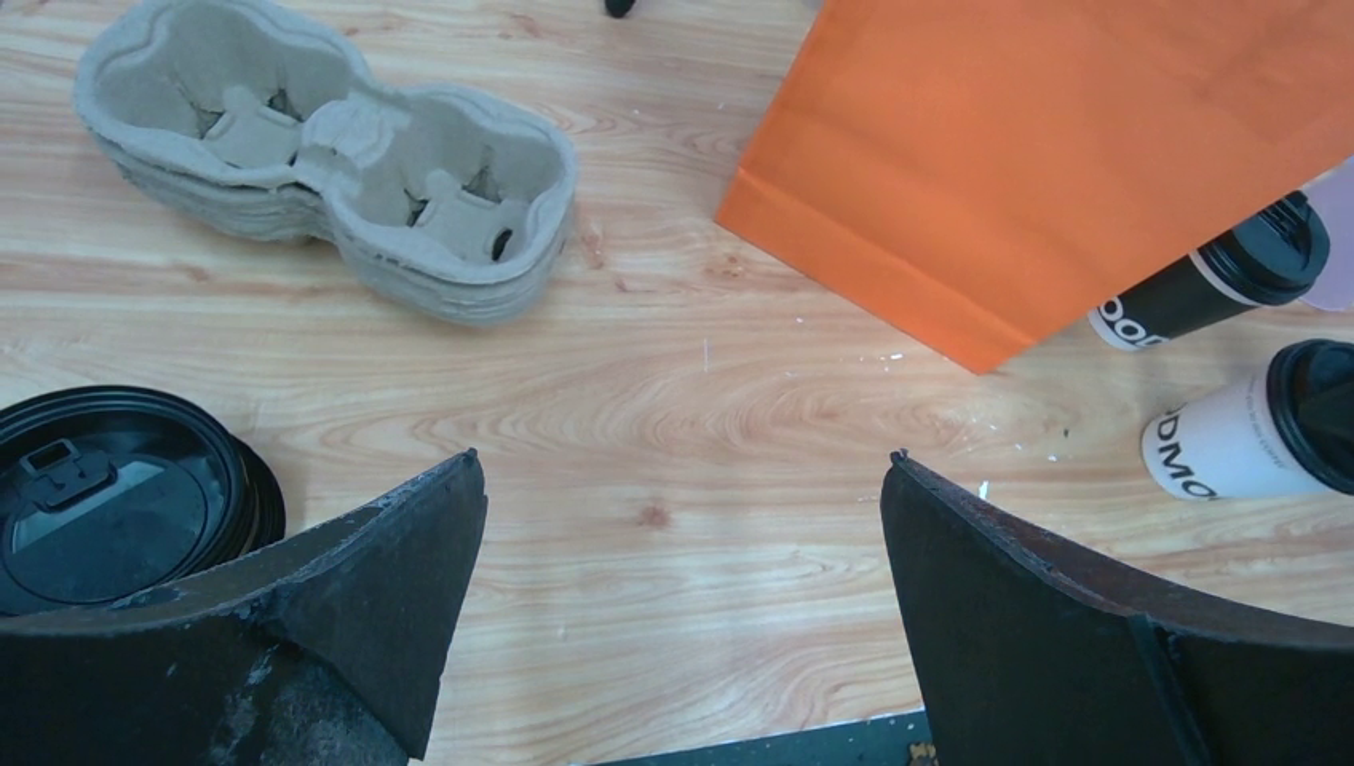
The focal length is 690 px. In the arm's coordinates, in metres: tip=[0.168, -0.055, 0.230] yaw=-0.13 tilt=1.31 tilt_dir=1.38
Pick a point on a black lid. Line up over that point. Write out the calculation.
Black lid: pixel (138, 493)
Where the gripper would land: (574, 597)
Error right in the picture ≈ -0.173 m
Error up in the picture ≈ 0.021 m
Picture right, in the arm's axes = (cos(yaw), sin(yaw)) = (cos(-0.13), sin(-0.13)) = (0.992, -0.130)
Picture up, in the arm's axes = (-sin(yaw), cos(yaw)) = (0.130, 0.992)
Move = error right × picture right + error up × picture up = -0.173 × (0.992, -0.130) + 0.021 × (0.130, 0.992) = (-0.169, 0.043) m
Goal = tip + move = (0.168, -0.055) + (-0.169, 0.043) = (-0.001, -0.012) m
Distance to move = √((-0.169)² + 0.043²) = 0.174 m
Lined up before the move (within 0.02 m)? 0.174 ≥ 0.02, so no
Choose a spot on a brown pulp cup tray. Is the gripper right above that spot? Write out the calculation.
Brown pulp cup tray: pixel (237, 110)
Where the gripper would land: (574, 597)
Error right in the picture ≈ -0.196 m
Error up in the picture ≈ 0.227 m
Picture right, in the arm's axes = (cos(yaw), sin(yaw)) = (cos(-0.13), sin(-0.13)) = (0.992, -0.130)
Picture up, in the arm's axes = (-sin(yaw), cos(yaw)) = (0.130, 0.992)
Move = error right × picture right + error up × picture up = -0.196 × (0.992, -0.130) + 0.227 × (0.130, 0.992) = (-0.165, 0.251) m
Goal = tip + move = (0.168, -0.055) + (-0.165, 0.251) = (0.003, 0.196) m
Distance to move = √((-0.165)² + 0.251²) = 0.300 m
Lined up (within 0.02 m)? 0.300 ≥ 0.02, so no
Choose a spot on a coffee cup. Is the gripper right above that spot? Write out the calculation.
Coffee cup: pixel (1257, 439)
Where the gripper would land: (574, 597)
Error right in the picture ≈ 0.379 m
Error up in the picture ≈ 0.093 m
Picture right, in the arm's axes = (cos(yaw), sin(yaw)) = (cos(-0.13), sin(-0.13)) = (0.992, -0.130)
Picture up, in the arm's axes = (-sin(yaw), cos(yaw)) = (0.130, 0.992)
Move = error right × picture right + error up × picture up = 0.379 × (0.992, -0.130) + 0.093 × (0.130, 0.992) = (0.388, 0.043) m
Goal = tip + move = (0.168, -0.055) + (0.388, 0.043) = (0.556, -0.012) m
Distance to move = √(0.388² + 0.043²) = 0.390 m
Lined up (within 0.02 m)? 0.390 ≥ 0.02, so no
